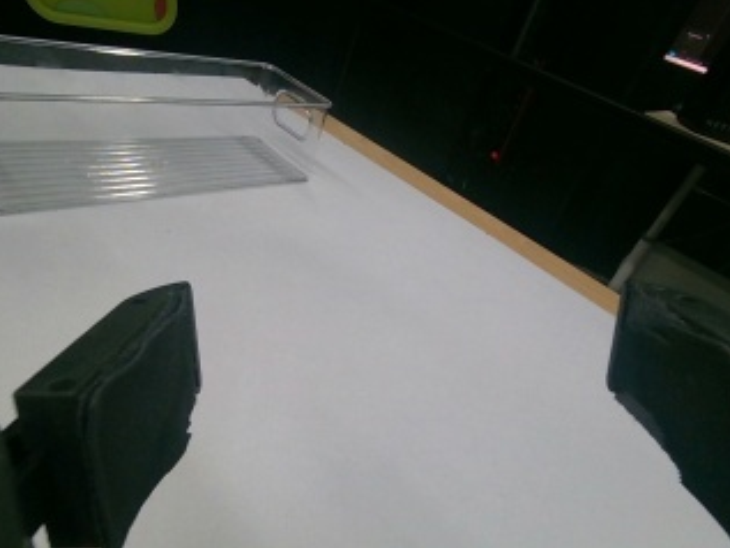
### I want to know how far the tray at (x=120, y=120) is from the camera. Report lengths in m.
Approx. 0.352 m

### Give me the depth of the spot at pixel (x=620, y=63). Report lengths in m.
Approx. 1.489 m

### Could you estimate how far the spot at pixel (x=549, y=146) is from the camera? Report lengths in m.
Approx. 1.818 m

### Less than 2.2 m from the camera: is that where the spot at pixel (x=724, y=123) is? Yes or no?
Yes

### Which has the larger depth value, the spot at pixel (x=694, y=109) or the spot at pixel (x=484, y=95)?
The spot at pixel (x=484, y=95)

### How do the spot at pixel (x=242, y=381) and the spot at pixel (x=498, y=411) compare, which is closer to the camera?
The spot at pixel (x=242, y=381)

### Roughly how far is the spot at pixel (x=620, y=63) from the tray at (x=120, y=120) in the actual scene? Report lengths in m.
Approx. 1.562 m

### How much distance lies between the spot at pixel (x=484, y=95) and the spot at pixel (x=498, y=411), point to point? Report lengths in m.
Approx. 1.553 m

